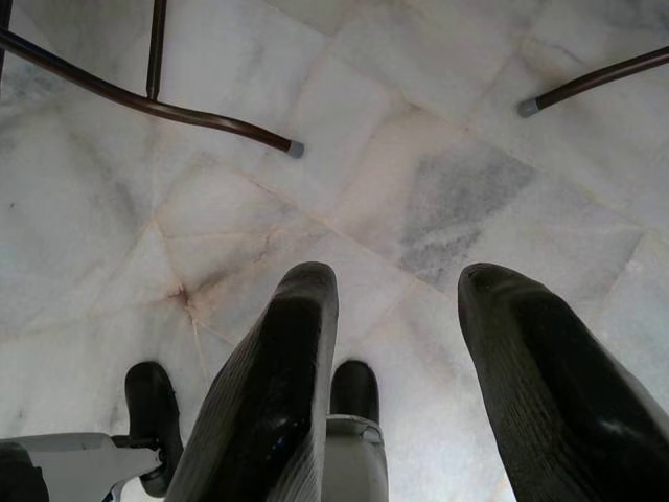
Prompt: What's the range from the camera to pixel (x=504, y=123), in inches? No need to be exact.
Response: I'd say 27 inches.

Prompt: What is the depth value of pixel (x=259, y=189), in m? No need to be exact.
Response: Its depth is about 0.71 meters.

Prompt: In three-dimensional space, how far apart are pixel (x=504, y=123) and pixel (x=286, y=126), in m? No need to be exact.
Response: Close to 0.36 meters.

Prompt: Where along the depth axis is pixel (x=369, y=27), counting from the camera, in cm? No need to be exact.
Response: It's about 75 centimeters away.

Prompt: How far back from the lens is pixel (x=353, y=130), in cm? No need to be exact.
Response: Roughly 72 centimeters from the viewpoint.

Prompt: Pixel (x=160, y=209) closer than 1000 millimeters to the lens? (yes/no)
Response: Yes

